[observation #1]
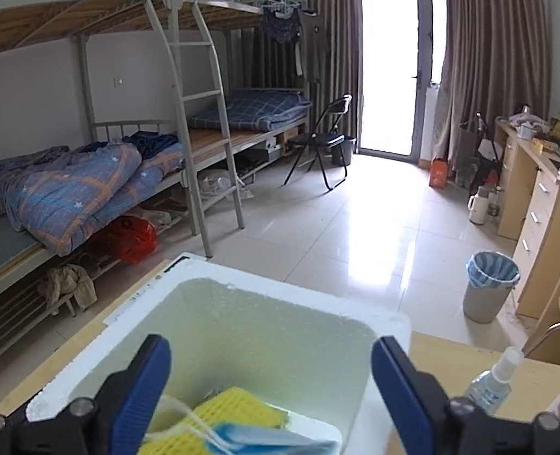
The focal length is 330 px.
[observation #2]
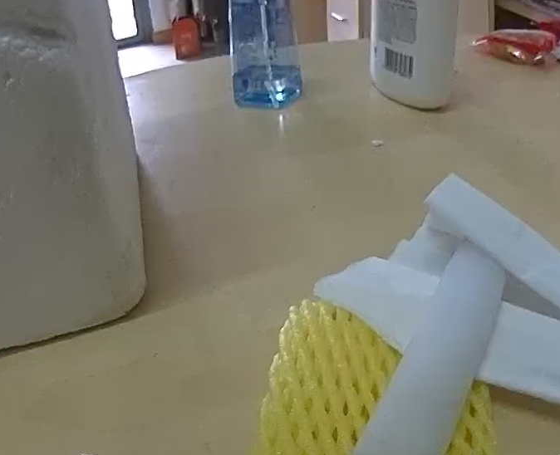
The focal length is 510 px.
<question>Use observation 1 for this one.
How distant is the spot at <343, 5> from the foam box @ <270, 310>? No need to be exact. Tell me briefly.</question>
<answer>Roughly 363 centimetres.</answer>
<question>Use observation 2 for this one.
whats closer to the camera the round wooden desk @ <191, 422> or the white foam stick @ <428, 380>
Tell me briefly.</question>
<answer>The white foam stick, it seems.</answer>
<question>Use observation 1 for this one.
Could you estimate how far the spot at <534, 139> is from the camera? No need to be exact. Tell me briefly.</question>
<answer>Approximately 167 centimetres.</answer>
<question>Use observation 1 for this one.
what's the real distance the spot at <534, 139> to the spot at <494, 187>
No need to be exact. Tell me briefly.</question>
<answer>Close to 57 centimetres.</answer>
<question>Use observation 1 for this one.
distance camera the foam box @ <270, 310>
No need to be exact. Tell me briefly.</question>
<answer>22 centimetres from the camera.</answer>
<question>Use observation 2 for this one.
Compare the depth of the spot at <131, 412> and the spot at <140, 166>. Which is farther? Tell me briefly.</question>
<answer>That's the spot at <140, 166>.</answer>
